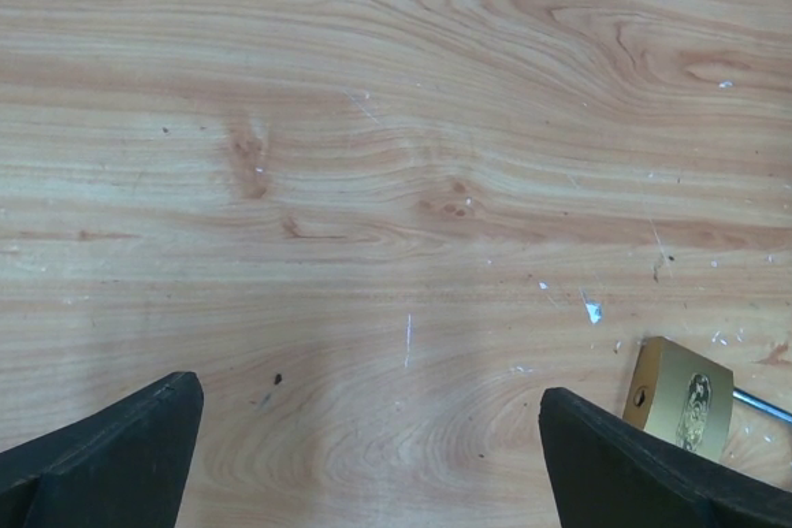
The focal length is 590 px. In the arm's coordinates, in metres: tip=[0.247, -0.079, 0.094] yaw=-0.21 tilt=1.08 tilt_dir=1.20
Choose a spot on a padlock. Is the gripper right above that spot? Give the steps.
Padlock: pixel (681, 396)
Spot straight below the gripper: (306, 406)
Gap right in the picture ~ 0.168 m
Gap up in the picture ~ 0.009 m
Picture right, in the arm's axes = (cos(yaw), sin(yaw)) = (cos(-0.21), sin(-0.21)) = (0.978, -0.208)
Picture up, in the arm's axes = (-sin(yaw), cos(yaw)) = (0.208, 0.978)
Move = gap right * picture right + gap up * picture up = 0.168 * (0.978, -0.208) + 0.009 * (0.208, 0.978) = (0.166, -0.026) m
Target = tip + move = (0.247, -0.079) + (0.166, -0.026) = (0.413, -0.105) m
Distance to move = sqrt(0.166**2 + (-0.026)**2) = 0.168 m
Lined up (within 0.02 m)? 0.168 >= 0.02, so no
